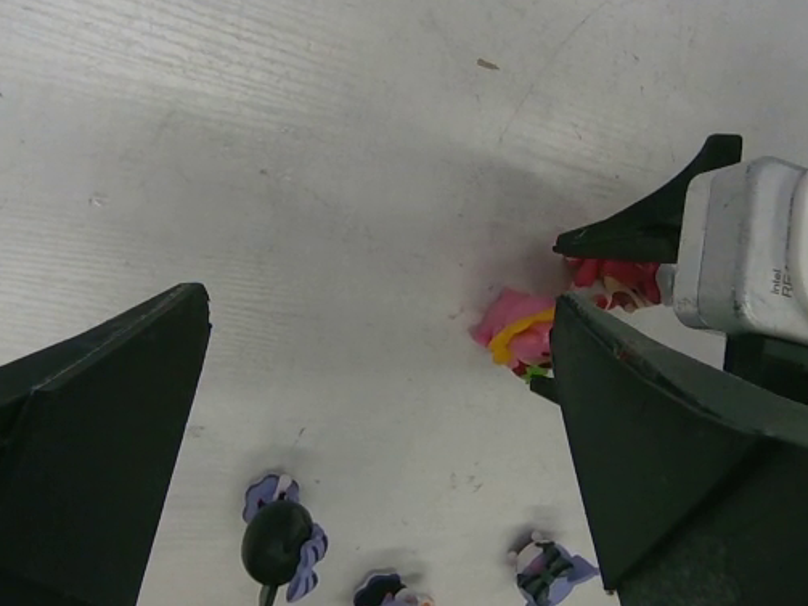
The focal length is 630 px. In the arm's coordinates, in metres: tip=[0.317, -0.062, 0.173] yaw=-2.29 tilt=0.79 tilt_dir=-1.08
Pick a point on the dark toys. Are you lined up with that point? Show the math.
Dark toys: at (278, 545)
Where the gripper would land if lowered vertically: (277, 214)
Gap right in the image ≈ -0.009 m
Gap up in the image ≈ -0.141 m
Image right, in the arm's axes = (cos(yaw), sin(yaw)) = (cos(-2.29), sin(-2.29)) = (-0.659, -0.752)
Image up, in the arm's axes = (-sin(yaw), cos(yaw)) = (0.752, -0.659)
Move = gap right × image right + gap up × image up = -0.009 × (-0.659, -0.752) + (-0.141) × (0.752, -0.659) = (-0.100, 0.100) m
Target = tip + move = (0.317, -0.062) + (-0.100, 0.100) = (0.217, 0.038) m
Length of the move = √((-0.100)² + 0.100²) = 0.141 m
Lined up (within 0.02 m)? 0.141 ≥ 0.02, so no
